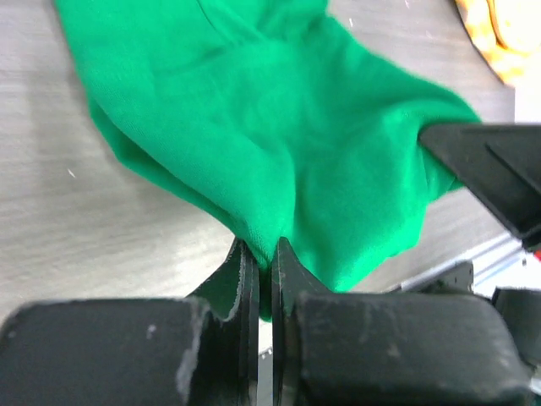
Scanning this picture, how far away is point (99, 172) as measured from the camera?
210 mm

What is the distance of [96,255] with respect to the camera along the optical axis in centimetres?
21.3

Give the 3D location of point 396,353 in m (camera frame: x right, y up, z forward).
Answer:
(0.012, -0.014, 0.031)

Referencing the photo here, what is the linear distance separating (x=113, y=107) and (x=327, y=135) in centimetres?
14.1

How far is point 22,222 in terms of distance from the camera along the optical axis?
19.0cm

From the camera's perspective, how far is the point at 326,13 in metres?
0.27

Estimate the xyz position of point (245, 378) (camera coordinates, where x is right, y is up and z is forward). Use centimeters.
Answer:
(-0.5, -3.5, 6.6)

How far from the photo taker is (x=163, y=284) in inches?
9.38

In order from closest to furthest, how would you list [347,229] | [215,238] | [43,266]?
[347,229], [43,266], [215,238]

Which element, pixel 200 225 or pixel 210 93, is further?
pixel 200 225

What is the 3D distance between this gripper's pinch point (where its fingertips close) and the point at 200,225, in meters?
0.11

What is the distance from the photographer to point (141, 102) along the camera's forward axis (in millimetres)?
197

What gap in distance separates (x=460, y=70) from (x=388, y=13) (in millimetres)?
152

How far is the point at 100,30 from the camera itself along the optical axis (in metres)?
0.20

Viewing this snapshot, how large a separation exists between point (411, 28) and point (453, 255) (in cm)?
29.9

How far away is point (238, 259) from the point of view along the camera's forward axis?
11.2 cm

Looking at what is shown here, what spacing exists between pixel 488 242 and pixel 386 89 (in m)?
0.40

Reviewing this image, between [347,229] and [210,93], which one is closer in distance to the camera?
[347,229]

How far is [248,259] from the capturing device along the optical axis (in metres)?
0.11

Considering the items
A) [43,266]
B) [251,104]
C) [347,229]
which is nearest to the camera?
[347,229]

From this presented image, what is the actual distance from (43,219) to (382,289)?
1.086 feet

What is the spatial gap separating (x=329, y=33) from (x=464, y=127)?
5.35 inches

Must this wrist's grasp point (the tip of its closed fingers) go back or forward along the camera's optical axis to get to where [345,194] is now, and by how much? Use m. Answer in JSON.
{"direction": "forward", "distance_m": 0.035}

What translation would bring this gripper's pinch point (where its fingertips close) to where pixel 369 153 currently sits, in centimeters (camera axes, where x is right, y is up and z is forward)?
(6.1, 4.8, 4.4)

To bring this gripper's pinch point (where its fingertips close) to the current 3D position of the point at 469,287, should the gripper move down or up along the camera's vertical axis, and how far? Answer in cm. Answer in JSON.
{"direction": "down", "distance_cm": 9.8}

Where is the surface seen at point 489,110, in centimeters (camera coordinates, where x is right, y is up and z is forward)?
(32.0, 13.8, 48.1)

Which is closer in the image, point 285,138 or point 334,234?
point 334,234
